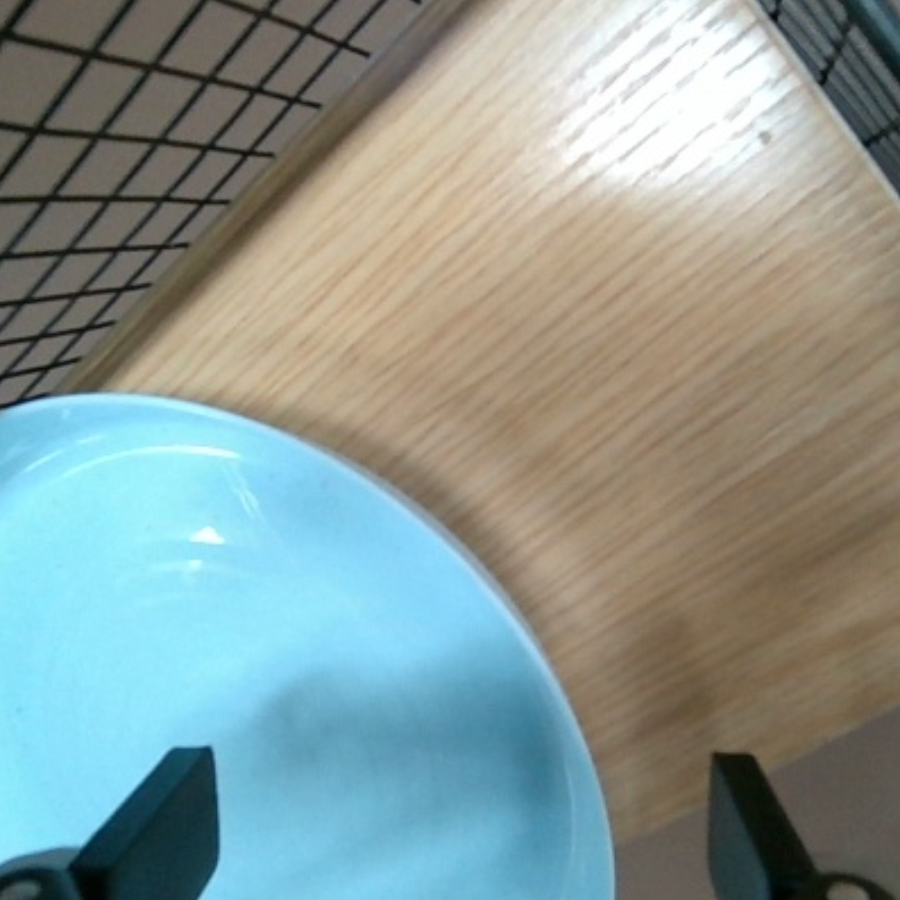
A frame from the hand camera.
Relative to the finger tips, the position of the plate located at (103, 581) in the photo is higher.
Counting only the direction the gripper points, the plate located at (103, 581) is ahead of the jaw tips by 1.4 inches.
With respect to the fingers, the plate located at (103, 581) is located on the left.
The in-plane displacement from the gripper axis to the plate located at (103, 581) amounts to 3.3 inches left and 1.1 inches up.
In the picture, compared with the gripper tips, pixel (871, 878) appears lower.
